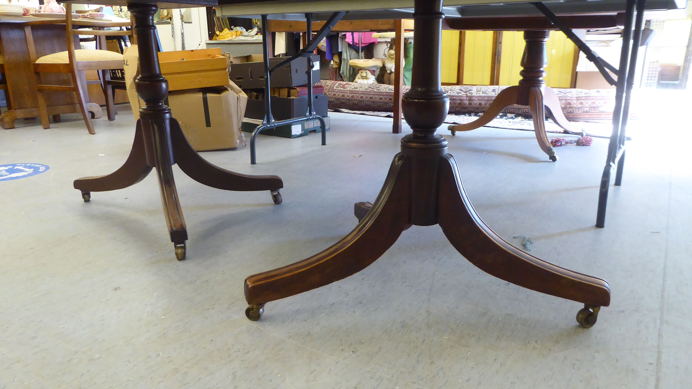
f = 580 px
Input: Would you say pixel (656, 1) is behind the reeded splayed leg near (504, 251), depth-wise, from the camera's view?
1) Yes 2) No
Output: 1)
Input: Next, the distance between the rug tassel near (572, 141) and the grey archive box near (279, 75).
1) 1.47 m 2) 2.74 m 3) 0.42 m 4) 0.78 m
Output: 1)
Input: What's the z-distance of the ceramic plate near (53, 15) from the camera?
1) 9.88 m 2) 3.37 m 3) 5.77 m
Output: 2)
Input: For my depth test, please say which of the grey archive box near (279, 75) and pixel (413, 296) is the farther object.
1) pixel (413, 296) 2) the grey archive box near (279, 75)
Output: 2)
Input: Looking at this photo, is the rug tassel farther from the camera than pixel (452, 185)?
1) No 2) Yes
Output: 2)
Input: How far do you reckon pixel (656, 1) is from the ceramic plate near (53, 15)?
1) 3.11 m 2) 4.85 m
Output: 1)
Input: Need depth of pixel (121, 327) from the camera.
1) 0.63 m 2) 1.35 m
Output: 2)
Input: How far is pixel (452, 185) to the reeded splayed leg near (504, 251)?
1) 0.19 m 2) 0.06 m 3) 0.13 m 4) 0.09 m
Output: 1)
